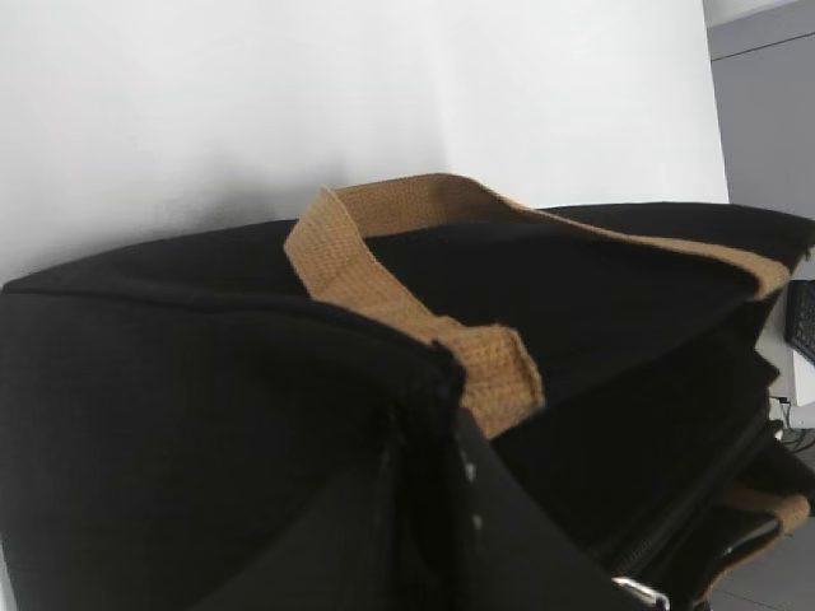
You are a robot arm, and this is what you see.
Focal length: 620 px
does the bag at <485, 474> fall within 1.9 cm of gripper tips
no
